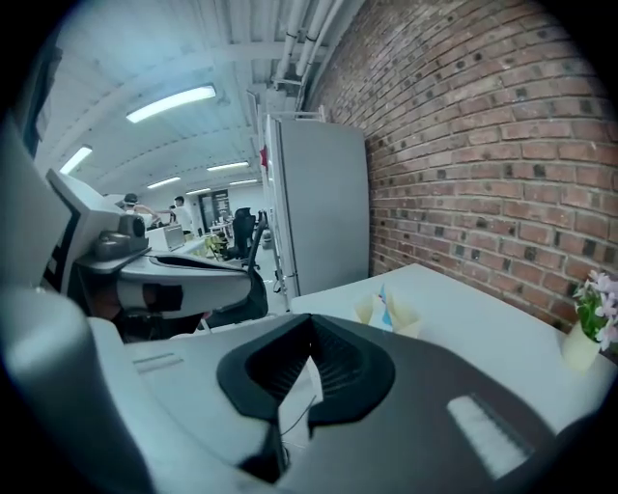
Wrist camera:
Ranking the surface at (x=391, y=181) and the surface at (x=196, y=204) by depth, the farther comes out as the surface at (x=196, y=204).
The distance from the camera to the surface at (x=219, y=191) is three hundred fifty-four centimetres.
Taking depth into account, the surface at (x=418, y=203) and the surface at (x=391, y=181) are twenty centimetres apart.
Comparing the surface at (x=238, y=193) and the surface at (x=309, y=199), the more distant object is the surface at (x=238, y=193).
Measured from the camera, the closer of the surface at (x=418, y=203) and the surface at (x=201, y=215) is the surface at (x=418, y=203).
